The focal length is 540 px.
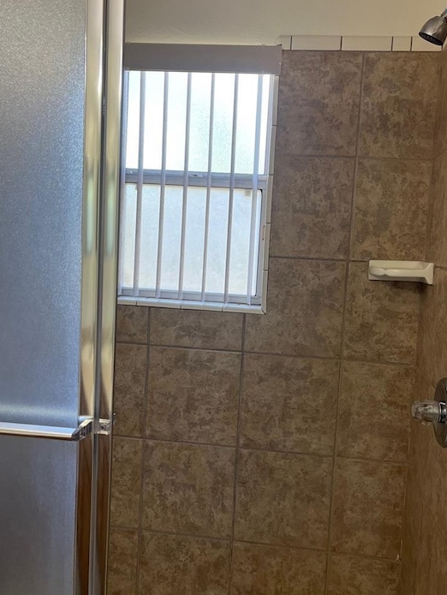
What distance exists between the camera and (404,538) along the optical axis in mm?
1800

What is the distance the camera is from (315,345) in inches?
72.4

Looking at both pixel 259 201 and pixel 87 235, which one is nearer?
pixel 87 235

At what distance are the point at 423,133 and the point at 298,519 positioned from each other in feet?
4.50

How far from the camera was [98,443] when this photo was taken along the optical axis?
1.04m

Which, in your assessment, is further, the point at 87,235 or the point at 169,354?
the point at 169,354

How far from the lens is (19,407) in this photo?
3.44 feet

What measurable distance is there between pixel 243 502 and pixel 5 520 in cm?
103

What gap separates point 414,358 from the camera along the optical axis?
1.80m

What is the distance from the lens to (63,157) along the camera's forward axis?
990 mm

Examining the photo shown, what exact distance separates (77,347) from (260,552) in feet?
4.21

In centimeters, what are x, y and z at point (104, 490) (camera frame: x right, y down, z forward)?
(-22, 36, 103)

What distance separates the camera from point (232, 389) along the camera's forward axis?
74.8 inches

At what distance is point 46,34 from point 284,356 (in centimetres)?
123

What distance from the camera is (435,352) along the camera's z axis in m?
1.53

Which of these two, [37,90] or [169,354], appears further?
[169,354]

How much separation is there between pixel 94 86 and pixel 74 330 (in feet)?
1.44

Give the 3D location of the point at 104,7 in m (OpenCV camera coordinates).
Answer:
(-0.21, -0.51, 0.95)

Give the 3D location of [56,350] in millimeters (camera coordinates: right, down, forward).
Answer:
(-309, 99, 1022)

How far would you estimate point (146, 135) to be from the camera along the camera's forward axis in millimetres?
1948

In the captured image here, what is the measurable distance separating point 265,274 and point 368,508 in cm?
88
